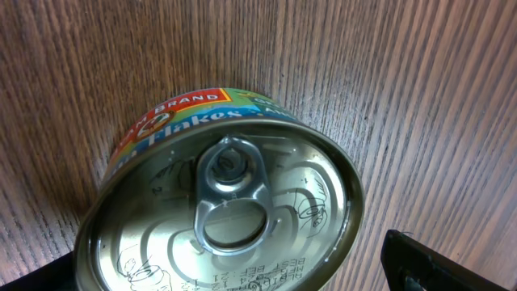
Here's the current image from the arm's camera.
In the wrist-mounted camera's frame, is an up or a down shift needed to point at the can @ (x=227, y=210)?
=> Up.
